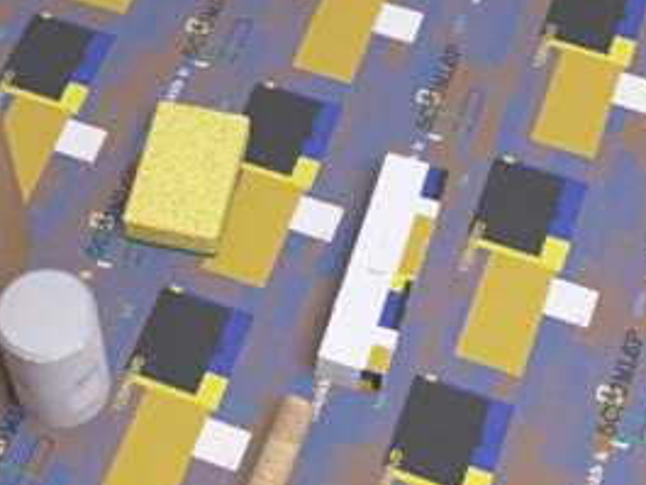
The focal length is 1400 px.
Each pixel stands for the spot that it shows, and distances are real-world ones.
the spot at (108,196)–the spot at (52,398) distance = 20.1 cm
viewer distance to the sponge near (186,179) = 102.6 cm
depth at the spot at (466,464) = 96.8 cm
